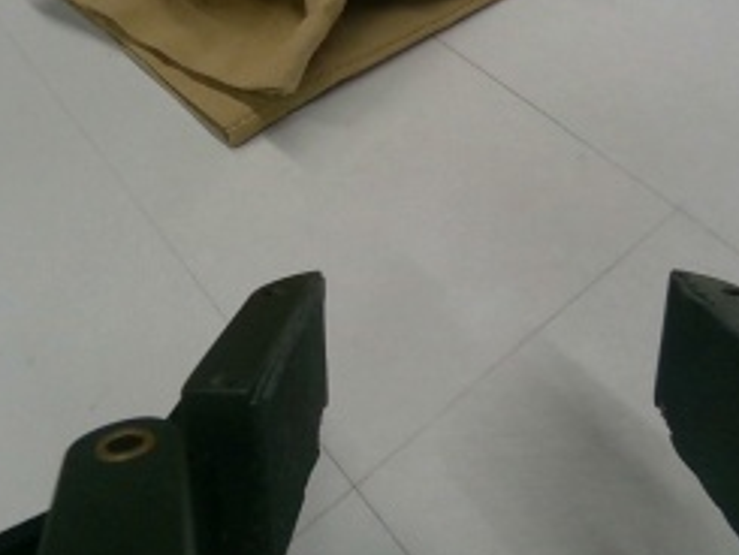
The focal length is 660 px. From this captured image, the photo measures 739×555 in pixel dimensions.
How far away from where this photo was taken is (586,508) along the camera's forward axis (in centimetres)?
11.9

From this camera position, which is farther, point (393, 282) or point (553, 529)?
point (393, 282)

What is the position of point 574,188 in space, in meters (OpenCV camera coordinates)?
(0.050, -0.021, 0.154)

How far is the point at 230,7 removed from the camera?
7.96 inches

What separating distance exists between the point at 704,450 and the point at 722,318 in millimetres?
18

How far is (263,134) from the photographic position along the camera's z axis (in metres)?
0.182

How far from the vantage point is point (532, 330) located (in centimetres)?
13.9

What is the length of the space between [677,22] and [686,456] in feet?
0.439

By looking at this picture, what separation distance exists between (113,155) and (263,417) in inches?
5.66

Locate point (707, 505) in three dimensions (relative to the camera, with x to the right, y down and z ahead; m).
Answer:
(0.062, 0.042, 0.114)

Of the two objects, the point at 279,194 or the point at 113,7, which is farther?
the point at 113,7

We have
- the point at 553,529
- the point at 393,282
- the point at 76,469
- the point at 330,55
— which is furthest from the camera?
the point at 330,55

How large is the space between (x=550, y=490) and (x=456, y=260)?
55 mm

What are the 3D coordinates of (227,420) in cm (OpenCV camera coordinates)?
(-1.4, 1.5, 6.9)

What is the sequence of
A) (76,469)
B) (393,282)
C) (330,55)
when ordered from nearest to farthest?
(76,469), (393,282), (330,55)

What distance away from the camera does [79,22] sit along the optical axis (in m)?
0.224

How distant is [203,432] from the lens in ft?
0.228

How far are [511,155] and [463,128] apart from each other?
0.051 ft

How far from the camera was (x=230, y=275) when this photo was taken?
0.161 metres

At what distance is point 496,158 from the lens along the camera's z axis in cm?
16.3

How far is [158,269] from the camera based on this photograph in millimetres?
167

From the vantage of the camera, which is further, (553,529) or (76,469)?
(553,529)

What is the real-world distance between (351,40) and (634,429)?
0.130 m
